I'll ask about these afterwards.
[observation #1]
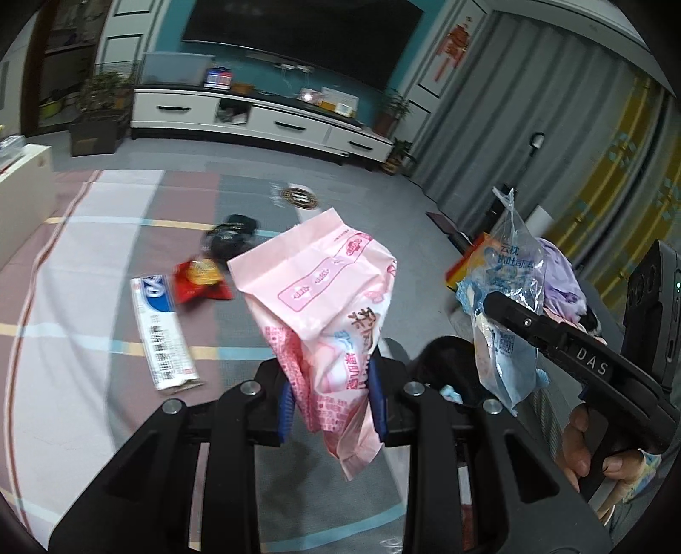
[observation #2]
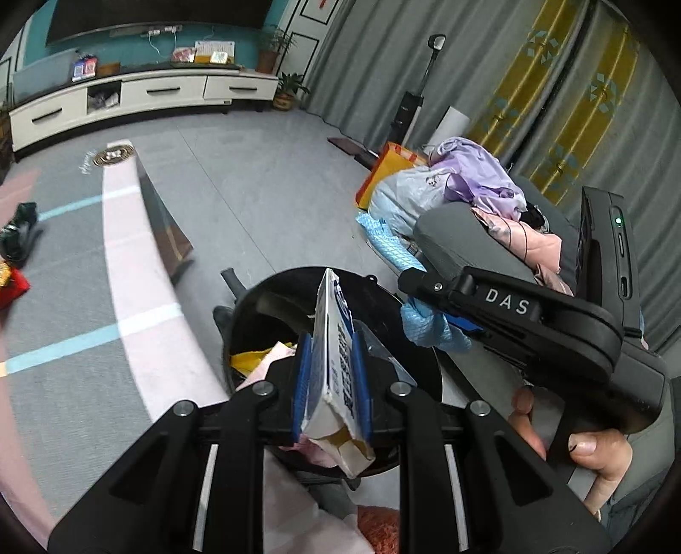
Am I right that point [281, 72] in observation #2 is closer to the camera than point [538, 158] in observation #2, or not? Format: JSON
{"result": false}

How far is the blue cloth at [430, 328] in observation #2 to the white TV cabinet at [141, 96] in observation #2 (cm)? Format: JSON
{"result_cm": 189.2}

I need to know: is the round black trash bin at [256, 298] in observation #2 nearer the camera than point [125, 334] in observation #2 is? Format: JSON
{"result": false}

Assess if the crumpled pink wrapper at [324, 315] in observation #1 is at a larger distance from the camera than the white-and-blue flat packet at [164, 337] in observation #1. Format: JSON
{"result": false}

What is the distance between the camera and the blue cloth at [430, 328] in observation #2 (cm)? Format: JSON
{"result_cm": 15.5}

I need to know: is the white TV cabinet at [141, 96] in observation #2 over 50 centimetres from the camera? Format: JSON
{"result": true}

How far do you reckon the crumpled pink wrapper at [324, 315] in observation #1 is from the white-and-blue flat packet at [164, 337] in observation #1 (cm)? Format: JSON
{"result_cm": 19.8}

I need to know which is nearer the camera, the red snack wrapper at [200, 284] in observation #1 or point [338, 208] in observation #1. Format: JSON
{"result": "red snack wrapper at [200, 284] in observation #1"}

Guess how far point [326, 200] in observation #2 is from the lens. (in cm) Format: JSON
{"result_cm": 121.3}

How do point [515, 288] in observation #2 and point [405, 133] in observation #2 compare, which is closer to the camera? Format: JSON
{"result": "point [515, 288] in observation #2"}

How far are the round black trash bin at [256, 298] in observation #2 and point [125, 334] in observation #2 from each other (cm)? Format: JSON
{"result_cm": 12.9}

